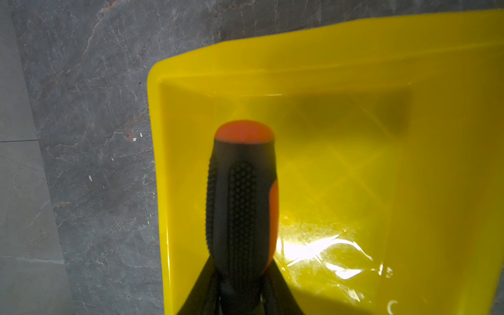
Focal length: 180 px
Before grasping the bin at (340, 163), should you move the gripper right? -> Yes
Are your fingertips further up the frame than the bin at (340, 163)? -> No
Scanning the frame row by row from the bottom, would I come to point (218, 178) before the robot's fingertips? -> No
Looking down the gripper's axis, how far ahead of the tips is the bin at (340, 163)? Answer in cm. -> 6.6 centimetres
